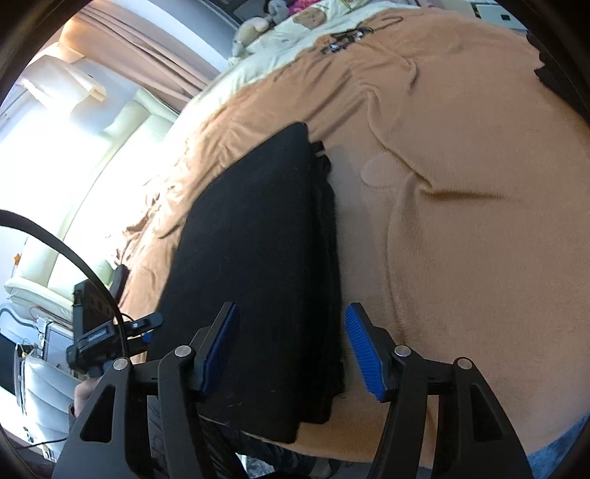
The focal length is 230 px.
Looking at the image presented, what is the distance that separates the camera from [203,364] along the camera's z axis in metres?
0.07

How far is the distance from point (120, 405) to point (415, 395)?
0.09 m

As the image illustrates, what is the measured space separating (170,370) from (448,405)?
89 mm

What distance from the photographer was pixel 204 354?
71 millimetres

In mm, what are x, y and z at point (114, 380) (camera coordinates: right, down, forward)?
(-56, 43, 49)

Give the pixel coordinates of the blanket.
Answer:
(460,221)

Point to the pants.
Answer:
(258, 239)

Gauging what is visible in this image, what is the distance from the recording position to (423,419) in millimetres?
42

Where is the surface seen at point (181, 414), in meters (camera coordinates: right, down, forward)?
(-0.028, 0.043, 0.043)

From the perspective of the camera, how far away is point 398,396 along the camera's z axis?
0.05 m

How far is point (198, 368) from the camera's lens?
0.06 meters

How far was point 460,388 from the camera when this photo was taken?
4.6 centimetres

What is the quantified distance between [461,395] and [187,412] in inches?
3.03

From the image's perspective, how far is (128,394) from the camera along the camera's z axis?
0.153ft

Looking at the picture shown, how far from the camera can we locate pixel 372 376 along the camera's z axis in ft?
0.23
